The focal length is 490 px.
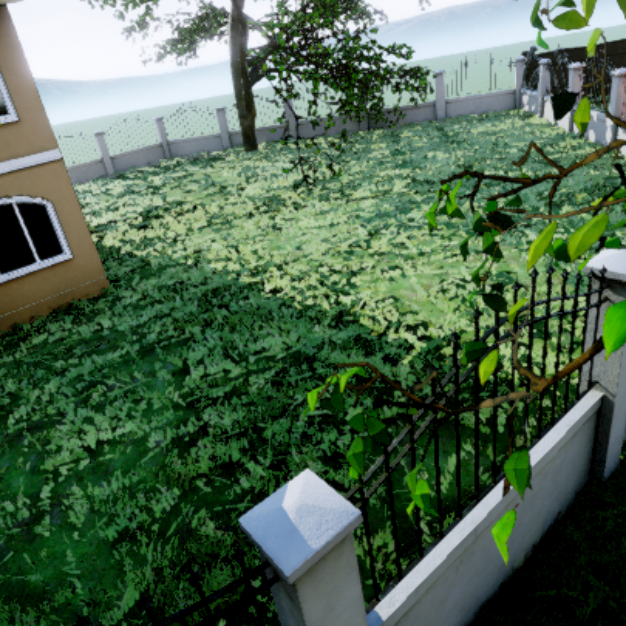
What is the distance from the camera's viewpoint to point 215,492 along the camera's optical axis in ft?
20.0

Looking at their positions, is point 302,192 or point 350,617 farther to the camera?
point 302,192

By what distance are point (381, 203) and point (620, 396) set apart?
10.5 meters

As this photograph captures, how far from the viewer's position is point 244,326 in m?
8.92

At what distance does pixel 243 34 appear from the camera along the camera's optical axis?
1861 centimetres

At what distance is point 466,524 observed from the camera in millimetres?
3904

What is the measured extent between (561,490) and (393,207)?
1015cm

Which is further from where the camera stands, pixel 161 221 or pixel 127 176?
pixel 127 176

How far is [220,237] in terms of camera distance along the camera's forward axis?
46.4 ft

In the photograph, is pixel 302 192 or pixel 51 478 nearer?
pixel 51 478

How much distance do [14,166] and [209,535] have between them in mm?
8646

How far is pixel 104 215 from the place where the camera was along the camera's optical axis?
17836mm

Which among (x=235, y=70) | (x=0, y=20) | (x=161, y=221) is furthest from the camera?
(x=235, y=70)

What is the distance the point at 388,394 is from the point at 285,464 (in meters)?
1.86

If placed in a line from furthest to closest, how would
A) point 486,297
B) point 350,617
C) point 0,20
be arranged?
1. point 0,20
2. point 350,617
3. point 486,297

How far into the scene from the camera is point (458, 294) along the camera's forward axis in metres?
9.14

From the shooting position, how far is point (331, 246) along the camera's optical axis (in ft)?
39.5

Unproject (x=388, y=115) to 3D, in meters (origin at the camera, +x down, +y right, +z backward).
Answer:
(-10.13, 3.82, -25.11)

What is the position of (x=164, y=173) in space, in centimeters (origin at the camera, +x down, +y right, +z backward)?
(-714, -762, -2472)

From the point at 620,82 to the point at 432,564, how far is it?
1574 centimetres

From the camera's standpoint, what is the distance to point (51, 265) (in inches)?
424

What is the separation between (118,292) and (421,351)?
7542 mm

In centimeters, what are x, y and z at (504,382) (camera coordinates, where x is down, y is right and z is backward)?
(97, 269, -715)
